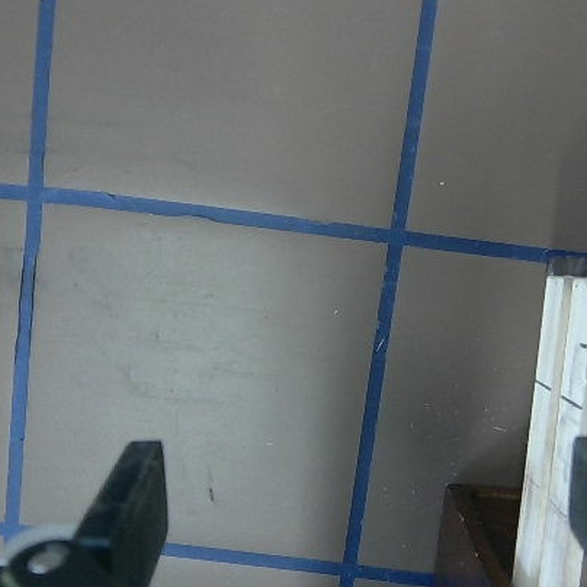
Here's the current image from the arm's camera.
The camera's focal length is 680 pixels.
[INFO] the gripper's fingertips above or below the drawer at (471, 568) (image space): above
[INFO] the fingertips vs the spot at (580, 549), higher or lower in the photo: higher
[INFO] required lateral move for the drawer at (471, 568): right
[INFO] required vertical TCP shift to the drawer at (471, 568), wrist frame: down 167 mm
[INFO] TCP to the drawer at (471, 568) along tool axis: 196 mm
